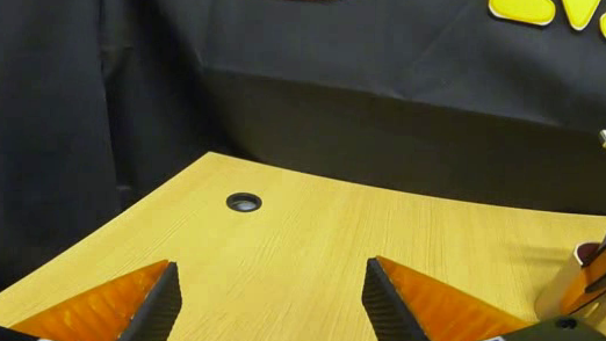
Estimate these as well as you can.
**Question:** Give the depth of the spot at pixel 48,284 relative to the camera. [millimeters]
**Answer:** Approx. 324 millimeters

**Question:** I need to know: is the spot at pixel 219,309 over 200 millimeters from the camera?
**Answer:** Yep

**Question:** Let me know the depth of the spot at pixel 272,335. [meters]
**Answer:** Approx. 0.339 meters

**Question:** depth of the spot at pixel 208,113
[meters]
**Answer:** Approx. 0.692 meters

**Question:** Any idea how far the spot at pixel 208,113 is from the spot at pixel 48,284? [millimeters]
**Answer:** Approx. 472 millimeters

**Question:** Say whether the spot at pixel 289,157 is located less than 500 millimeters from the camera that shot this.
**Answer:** Nope

